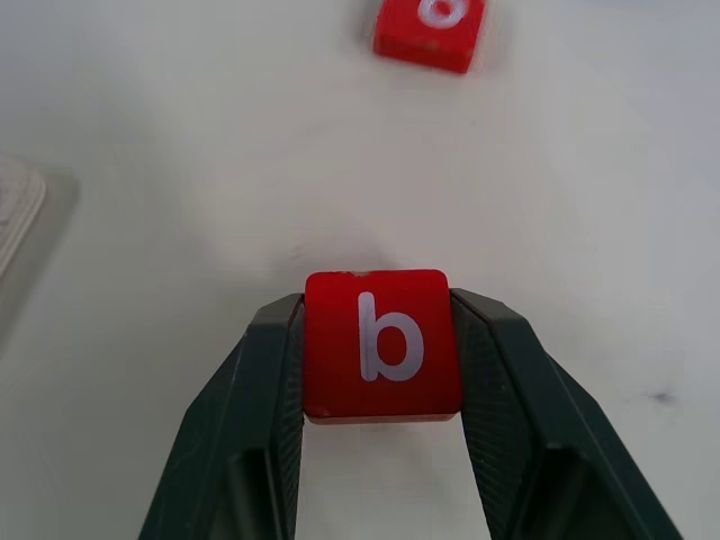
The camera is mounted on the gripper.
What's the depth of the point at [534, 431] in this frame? 2.4 inches
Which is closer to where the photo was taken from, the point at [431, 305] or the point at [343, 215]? the point at [431, 305]
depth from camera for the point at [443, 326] 3.6 inches
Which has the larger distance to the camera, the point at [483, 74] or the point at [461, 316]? the point at [483, 74]
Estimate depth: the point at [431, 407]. 3.4 inches
